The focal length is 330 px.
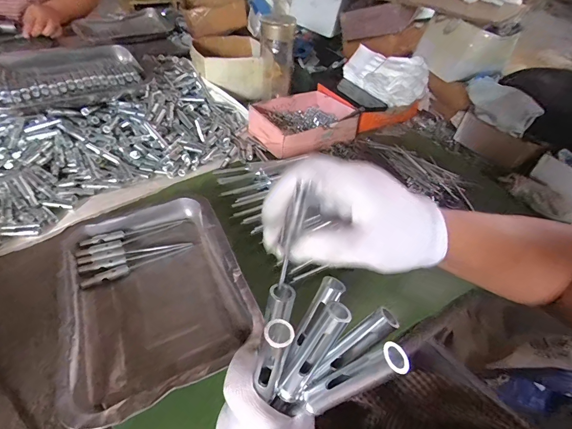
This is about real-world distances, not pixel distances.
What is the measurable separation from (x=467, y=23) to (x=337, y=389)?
63.3 centimetres

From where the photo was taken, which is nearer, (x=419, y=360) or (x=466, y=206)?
(x=419, y=360)

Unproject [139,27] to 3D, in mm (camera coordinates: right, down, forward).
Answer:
(-448, -570, 991)

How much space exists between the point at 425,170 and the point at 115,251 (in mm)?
515

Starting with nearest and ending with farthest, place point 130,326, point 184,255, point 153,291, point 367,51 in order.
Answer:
1. point 130,326
2. point 153,291
3. point 184,255
4. point 367,51

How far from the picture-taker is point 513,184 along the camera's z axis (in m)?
0.565

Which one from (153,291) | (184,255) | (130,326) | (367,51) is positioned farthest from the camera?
(367,51)

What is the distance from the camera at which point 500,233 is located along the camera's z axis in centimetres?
28.9

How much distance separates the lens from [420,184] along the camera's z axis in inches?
22.00

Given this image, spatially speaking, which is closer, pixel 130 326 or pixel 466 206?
pixel 130 326

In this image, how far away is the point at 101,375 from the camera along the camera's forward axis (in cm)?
30.7

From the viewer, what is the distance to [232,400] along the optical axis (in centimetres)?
22.7

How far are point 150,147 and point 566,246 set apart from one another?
56.6cm

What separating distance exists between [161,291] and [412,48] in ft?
2.334

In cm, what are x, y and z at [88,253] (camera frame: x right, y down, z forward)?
(-24.3, 4.8, 40.1)

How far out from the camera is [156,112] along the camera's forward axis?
0.584 m

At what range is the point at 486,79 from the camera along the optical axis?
588mm

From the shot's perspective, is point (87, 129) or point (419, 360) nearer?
point (419, 360)

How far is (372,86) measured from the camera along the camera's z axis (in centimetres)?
66.0

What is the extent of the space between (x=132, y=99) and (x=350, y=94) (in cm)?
44.4

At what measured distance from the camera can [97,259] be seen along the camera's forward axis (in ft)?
1.305

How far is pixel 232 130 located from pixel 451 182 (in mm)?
408

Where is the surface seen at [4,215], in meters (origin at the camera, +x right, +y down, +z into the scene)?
(-0.376, 0.001, 0.434)
